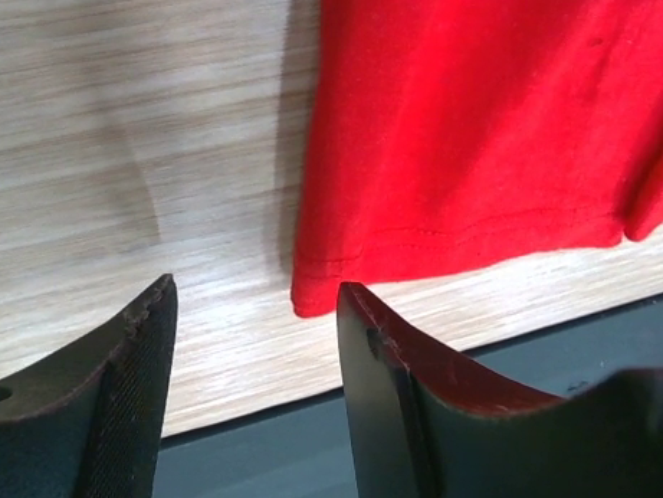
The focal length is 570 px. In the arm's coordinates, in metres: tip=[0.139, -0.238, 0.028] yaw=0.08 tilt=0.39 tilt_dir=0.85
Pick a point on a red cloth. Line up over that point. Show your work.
Red cloth: pixel (525, 91)
Going straight down, the gripper lands at: (240, 248)
Error right in the picture ≈ 0.075 m
Error up in the picture ≈ 0.045 m
Picture right, in the arm's axes = (cos(yaw), sin(yaw)) = (cos(0.08), sin(0.08)) = (0.997, 0.080)
Picture up, in the arm's axes = (-sin(yaw), cos(yaw)) = (-0.080, 0.997)
Move = error right × picture right + error up × picture up = 0.075 × (0.997, 0.080) + 0.045 × (-0.080, 0.997) = (0.071, 0.051) m
Goal = tip + move = (0.139, -0.238) + (0.071, 0.051) = (0.210, -0.187) m
Length of the move = √(0.071² + 0.051²) = 0.087 m
Lined up before moving (within 0.02 m)? 0.087 ≥ 0.02, so no
